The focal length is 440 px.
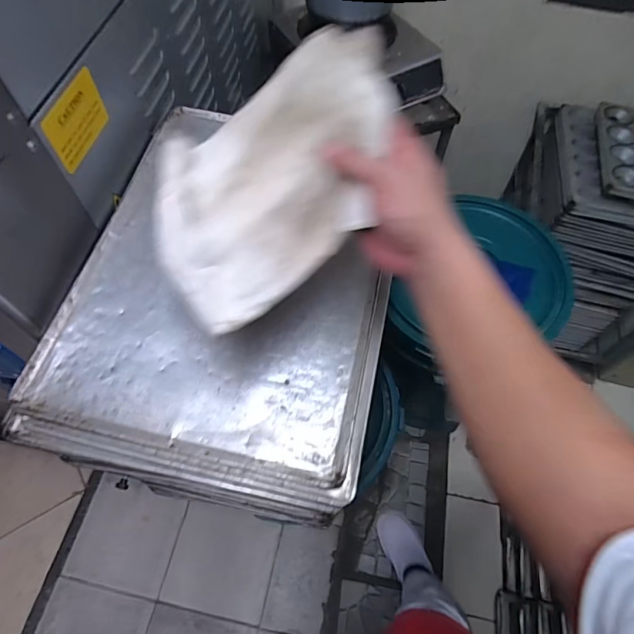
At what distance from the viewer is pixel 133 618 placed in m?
1.234

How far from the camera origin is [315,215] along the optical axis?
368mm

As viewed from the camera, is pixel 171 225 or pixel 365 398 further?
pixel 365 398

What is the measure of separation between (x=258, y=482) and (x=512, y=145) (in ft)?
4.965

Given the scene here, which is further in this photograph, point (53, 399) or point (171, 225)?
point (53, 399)

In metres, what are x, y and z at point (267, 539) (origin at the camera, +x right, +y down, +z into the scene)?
(-0.147, 0.660, 1.306)

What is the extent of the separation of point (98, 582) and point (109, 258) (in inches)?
46.87

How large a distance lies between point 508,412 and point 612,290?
122.2 cm

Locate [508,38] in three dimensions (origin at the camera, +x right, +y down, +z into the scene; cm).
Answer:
(57.1, -82.9, 131.1)

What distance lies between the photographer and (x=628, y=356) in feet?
4.661

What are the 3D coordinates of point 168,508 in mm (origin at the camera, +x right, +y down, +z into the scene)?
(-452, 580, 1339)

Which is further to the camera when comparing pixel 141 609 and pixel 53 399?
pixel 141 609

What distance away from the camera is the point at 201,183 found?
0.410m

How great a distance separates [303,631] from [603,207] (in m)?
1.359

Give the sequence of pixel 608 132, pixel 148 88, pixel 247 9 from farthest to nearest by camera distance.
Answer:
pixel 608 132
pixel 247 9
pixel 148 88

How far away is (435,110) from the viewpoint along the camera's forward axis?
1064 mm

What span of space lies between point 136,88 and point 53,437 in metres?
0.451

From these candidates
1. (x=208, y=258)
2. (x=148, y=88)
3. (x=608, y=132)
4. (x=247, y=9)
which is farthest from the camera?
(x=608, y=132)

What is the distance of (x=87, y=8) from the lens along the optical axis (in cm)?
47.1

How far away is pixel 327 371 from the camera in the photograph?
462 mm

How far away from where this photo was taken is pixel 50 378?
17.49 inches

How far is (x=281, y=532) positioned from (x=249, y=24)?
134.4 cm

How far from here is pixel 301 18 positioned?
107.5 cm
